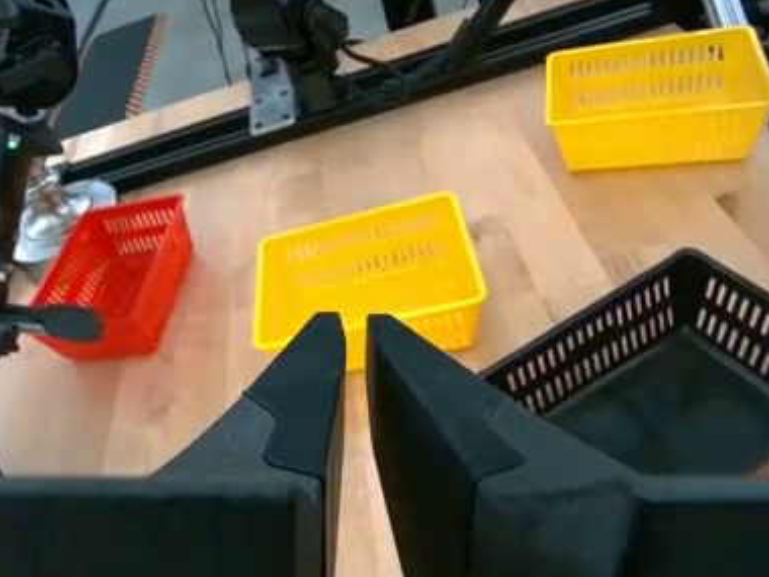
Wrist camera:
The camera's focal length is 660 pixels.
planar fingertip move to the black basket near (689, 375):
Right 21.9 cm and down 14.9 cm
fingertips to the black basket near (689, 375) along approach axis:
23.2 cm
